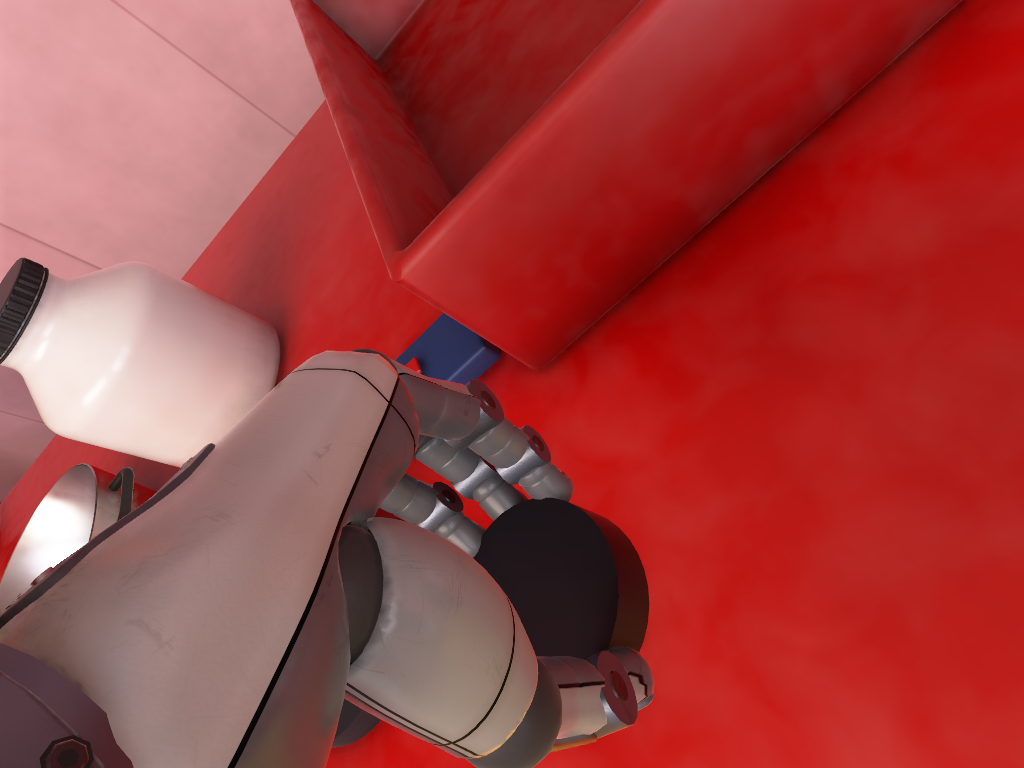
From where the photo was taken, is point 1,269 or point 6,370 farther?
point 6,370

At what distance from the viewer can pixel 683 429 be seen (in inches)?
12.62

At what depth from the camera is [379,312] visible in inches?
21.62

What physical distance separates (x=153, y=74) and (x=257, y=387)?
868 mm

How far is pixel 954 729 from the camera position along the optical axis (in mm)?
214

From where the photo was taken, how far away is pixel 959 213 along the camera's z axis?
0.274m

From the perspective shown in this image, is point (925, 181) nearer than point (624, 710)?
No

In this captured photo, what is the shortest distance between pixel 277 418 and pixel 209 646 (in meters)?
0.047

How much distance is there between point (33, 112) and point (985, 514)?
1.455 metres

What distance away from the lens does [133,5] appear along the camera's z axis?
1.036m

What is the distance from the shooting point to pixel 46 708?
0.056 meters

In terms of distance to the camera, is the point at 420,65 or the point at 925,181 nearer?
the point at 925,181

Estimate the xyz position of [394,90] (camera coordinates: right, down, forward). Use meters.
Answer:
(-0.129, -0.322, 0.664)

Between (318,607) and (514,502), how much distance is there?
129mm

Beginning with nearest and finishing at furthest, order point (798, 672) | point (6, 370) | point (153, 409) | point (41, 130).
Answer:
point (798, 672)
point (153, 409)
point (41, 130)
point (6, 370)

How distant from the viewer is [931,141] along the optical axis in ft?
0.965

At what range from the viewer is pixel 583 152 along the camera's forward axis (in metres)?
0.293

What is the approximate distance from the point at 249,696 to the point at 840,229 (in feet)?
1.078

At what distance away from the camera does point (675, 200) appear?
334 mm

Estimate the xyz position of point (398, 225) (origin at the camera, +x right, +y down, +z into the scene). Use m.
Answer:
(-0.063, -0.088, 0.337)

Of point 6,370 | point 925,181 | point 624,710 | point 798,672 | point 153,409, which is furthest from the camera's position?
point 6,370

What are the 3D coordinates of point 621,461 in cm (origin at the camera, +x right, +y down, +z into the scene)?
(6.1, 4.3, 33.7)

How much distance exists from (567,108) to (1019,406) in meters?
0.221
